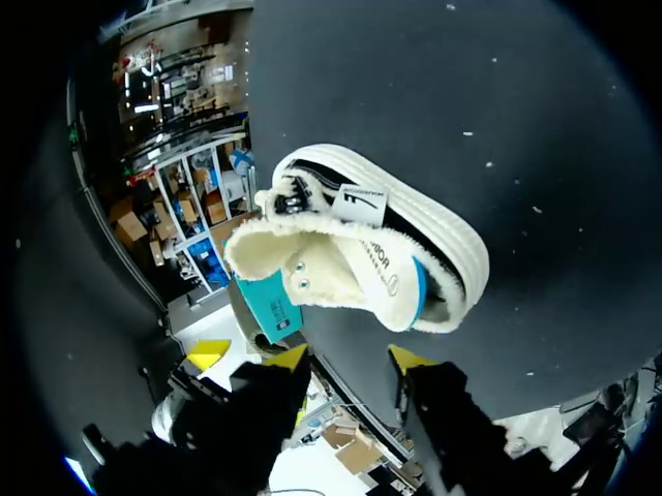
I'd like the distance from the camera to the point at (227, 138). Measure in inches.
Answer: Roughly 75.0 inches.
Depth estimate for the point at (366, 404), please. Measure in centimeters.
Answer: Somewhere near 60.6 centimeters.
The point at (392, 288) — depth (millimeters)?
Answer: The camera is 142 millimeters from the point at (392, 288).
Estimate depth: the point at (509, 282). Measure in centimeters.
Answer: It's roughly 11.7 centimeters from the lens.
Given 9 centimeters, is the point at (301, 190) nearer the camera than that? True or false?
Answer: false
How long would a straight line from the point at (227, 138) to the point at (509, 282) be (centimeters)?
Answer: 272.1 centimeters
